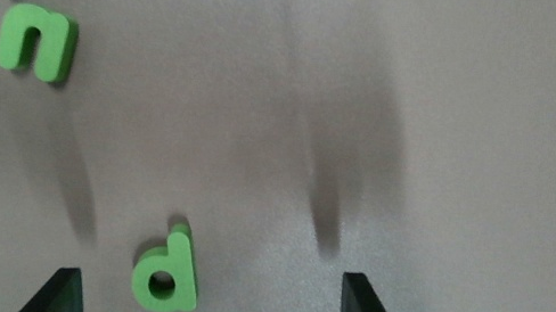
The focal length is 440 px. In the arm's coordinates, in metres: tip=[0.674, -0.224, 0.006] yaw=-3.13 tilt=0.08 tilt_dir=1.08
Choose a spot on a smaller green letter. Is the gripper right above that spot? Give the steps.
Smaller green letter: at (164, 274)
Spot straight below the gripper: (215, 280)
Offset right in the picture ≈ -0.020 m
Offset up in the picture ≈ 0.002 m
Picture right, in the arm's axes = (cos(yaw), sin(yaw)) = (cos(-3.13), sin(-3.13)) = (-1.000, -0.012)
Picture up, in the arm's axes = (-sin(yaw), cos(yaw)) = (0.012, -1.000)
Move = offset right × picture right + offset up × picture up = -0.020 × (-1.000, -0.012) + 0.002 × (0.012, -1.000) = (0.020, -0.002) m
Target = tip + move = (0.674, -0.224) + (0.020, -0.002) = (0.694, -0.226) m
Length of the move = √(0.020² + (-0.002)²) = 0.02010 m
Lined up (within 0.02 m)? 0.02010 ≥ 0.02, so no
